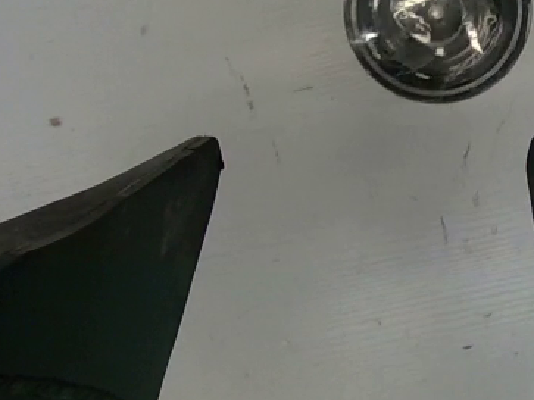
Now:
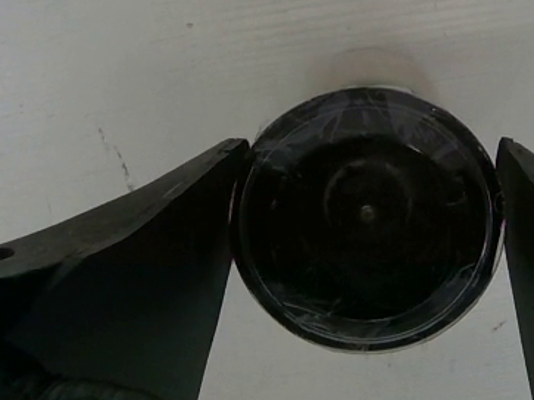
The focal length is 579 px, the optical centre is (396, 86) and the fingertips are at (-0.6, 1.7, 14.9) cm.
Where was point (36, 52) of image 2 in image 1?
[178, 0]
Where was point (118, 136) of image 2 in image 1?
[240, 62]
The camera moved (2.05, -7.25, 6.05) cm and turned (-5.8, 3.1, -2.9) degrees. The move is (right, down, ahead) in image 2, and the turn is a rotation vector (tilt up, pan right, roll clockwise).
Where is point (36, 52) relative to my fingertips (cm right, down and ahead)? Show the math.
In image 1: (178, 0)
Lens distortion: small
With the camera's turn undone = (178, 0) rotated by (5.8, -3.1, 2.9) degrees = (143, -76)
Shift in y = -76 - 52 = -128 px
Pixels from centre = -76 - 86 = -162 px
Depth = (focal length × move down - pixels from centre × move ahead) / shift = (579 × (-7.25) - (-162) × 6.05) / (-128) = (-4197.75 - (-980.1)) / (-128) = -3217.65 / (-128) = 25.1 cm
Right of the camera ≈ -15.8 cm
Down from the camera ≈ -1.5 cm
From the fingertips = (right, down, depth) - fingertips = (-15.8, -1.5, 25.1) - (-0.6, 1.7, 14.9) = (-15.2, -3.2, 10.2) cm
Between the fingers? no
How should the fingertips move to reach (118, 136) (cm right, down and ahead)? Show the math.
In image 1: (240, 62)
Lens distortion: small
With the camera's turn undone = (240, 62) rotated by (5.8, -3.1, 2.9) degrees = (207, -7)
Shift in y = -7 - 136 = -143 px
Pixels from centre = -7 - 86 = -93 px
Depth = (focal length × move down - pixels from centre × move ahead) / shift = (579 × (-7.25) - (-93) × 6.05) / (-143) = (-4197.75 - (-562.65)) / (-143) = -3635.1 / (-143) = 25.4 cm
Right of the camera ≈ -12.4 cm
Down from the camera ≈ 2.2 cm
From the fingertips = (right, down, depth) - fingertips = (-12.4, 2.2, 25.4) - (-0.6, 1.7, 14.9) = (-11.8, 0.5, 10.5) cm
Between the fingers? no
